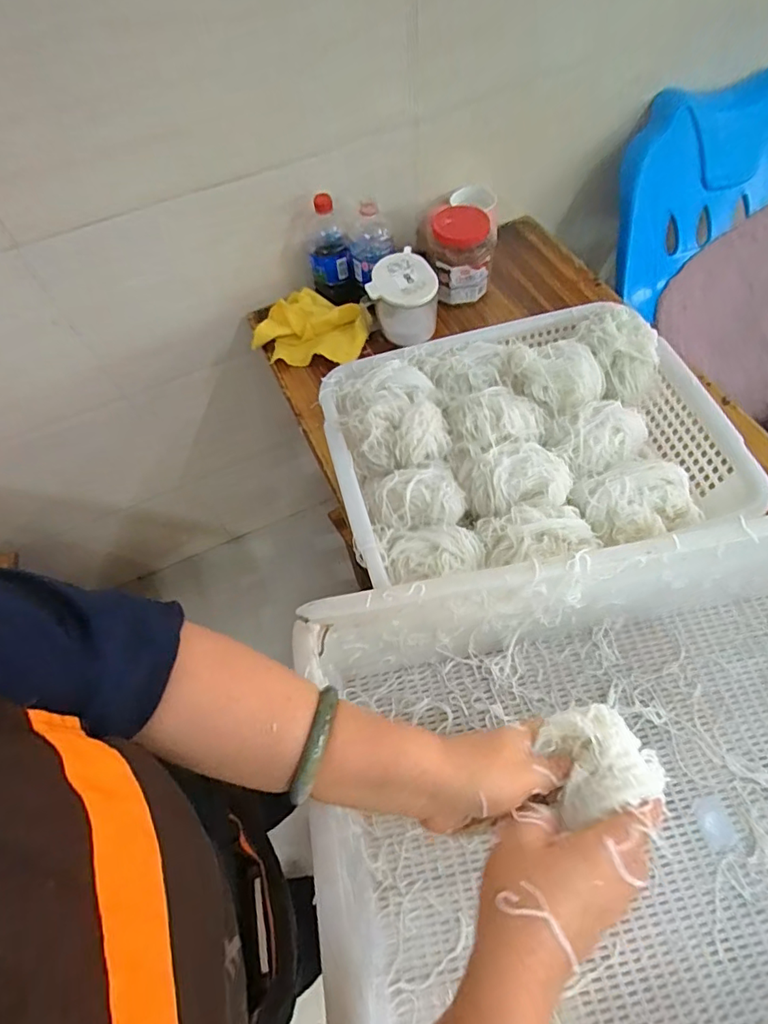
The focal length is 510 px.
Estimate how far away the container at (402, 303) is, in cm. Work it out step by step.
Edge pixels: (405, 248), (404, 347)
Physical size: about 15.6 cm
Size in the image = sqrt((405 - 404)^2 + (347 - 248)^2) = 99 px
Distance from the camera = focal length * physical size / size in the image = 510 * 15.6 / 99 = 80.4 cm
